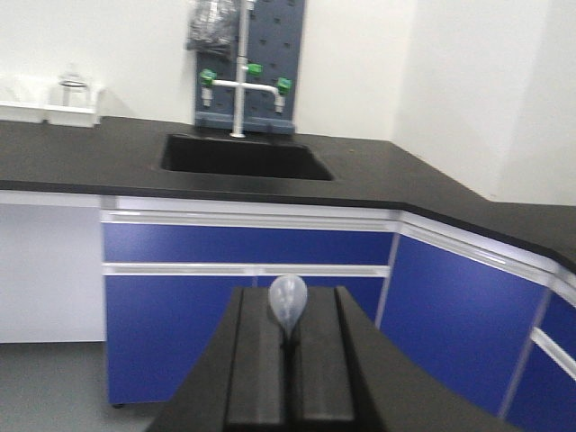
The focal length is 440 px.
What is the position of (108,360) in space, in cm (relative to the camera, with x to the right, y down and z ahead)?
(-48.3, 42.5, 120.9)

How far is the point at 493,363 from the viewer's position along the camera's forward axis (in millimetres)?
1153

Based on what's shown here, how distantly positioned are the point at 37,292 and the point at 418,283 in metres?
1.199

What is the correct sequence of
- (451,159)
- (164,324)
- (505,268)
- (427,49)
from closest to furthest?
1. (505,268)
2. (164,324)
3. (451,159)
4. (427,49)

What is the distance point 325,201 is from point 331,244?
137 mm

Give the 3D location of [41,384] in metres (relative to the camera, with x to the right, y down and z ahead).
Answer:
(-0.762, 0.565, 1.391)

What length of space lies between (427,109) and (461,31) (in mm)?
291

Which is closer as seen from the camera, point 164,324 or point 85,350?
point 164,324

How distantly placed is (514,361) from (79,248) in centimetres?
128.8

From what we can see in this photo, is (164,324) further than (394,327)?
No

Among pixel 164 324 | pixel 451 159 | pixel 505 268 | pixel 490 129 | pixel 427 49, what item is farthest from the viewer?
pixel 427 49

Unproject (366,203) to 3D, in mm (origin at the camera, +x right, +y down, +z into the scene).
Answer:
(212, 2, 1182)

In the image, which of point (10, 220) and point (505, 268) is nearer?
point (505, 268)

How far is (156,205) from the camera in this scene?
1083 mm

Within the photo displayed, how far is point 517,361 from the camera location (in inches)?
43.83

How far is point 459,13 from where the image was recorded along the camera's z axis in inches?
58.42

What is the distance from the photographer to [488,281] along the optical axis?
3.674 feet

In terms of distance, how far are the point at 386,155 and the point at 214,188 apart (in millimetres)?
815

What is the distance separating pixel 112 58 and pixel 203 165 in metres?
0.512

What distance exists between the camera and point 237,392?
7.6 cm

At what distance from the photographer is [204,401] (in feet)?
0.239

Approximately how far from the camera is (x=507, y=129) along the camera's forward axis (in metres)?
1.249

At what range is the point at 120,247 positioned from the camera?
43.50 inches
